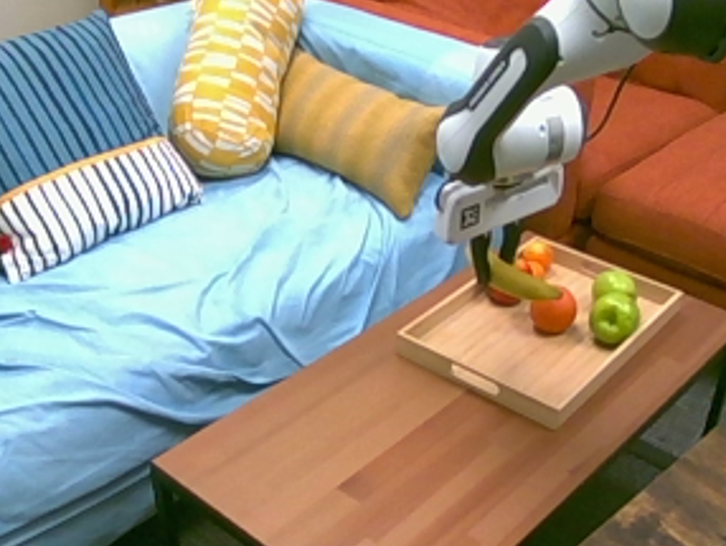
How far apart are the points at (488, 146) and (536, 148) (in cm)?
7.5
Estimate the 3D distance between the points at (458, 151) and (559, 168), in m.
0.26
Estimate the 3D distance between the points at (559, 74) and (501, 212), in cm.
34.9
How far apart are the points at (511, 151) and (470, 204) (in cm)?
17.1
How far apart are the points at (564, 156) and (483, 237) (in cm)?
20.5
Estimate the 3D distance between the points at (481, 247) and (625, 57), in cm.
42.4
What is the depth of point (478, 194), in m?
1.29
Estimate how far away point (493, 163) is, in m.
1.13
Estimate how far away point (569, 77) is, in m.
1.00
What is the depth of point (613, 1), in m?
0.92
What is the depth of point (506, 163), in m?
1.14
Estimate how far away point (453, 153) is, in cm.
114.0
